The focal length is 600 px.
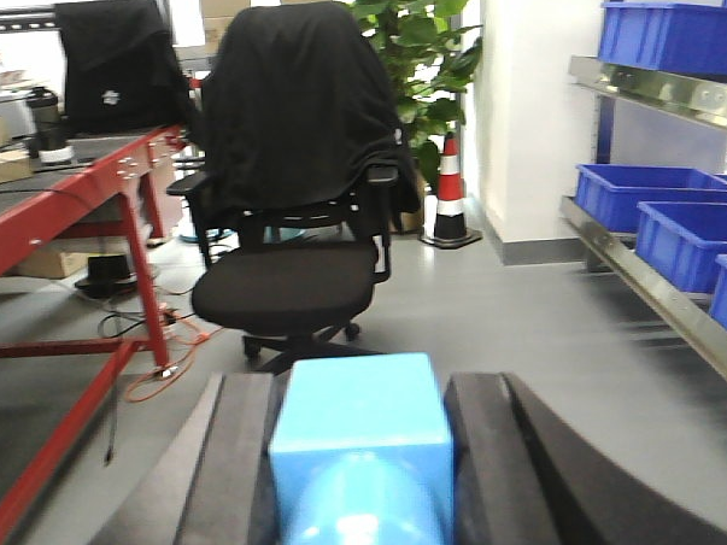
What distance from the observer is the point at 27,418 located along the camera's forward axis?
1.896 m

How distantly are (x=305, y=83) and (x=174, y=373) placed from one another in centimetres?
106.5

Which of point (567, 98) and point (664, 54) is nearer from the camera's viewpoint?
point (664, 54)

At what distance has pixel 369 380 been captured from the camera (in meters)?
0.106

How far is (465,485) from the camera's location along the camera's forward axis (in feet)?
0.286

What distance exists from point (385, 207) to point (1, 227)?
0.923m

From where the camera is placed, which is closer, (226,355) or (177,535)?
(177,535)

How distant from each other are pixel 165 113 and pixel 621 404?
177.5cm

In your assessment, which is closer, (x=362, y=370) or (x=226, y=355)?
(x=362, y=370)

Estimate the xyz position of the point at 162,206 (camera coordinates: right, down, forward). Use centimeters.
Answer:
(-69.8, -22.9, 208.2)

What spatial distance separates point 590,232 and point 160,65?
1.577 m

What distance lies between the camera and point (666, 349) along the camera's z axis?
1.974 meters

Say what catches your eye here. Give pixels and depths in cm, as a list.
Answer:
- traffic cone (450, 197): 285.0 cm
- light blue block (359, 426): 9.3 cm
- potted plant (415, 47): 265.6 cm

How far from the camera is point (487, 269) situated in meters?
2.611

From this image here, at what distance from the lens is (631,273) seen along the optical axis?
1828 mm

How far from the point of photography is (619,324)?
2122mm

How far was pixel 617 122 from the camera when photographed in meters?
2.360

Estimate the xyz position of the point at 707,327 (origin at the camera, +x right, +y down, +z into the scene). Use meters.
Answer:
(0.821, 0.131, 1.463)
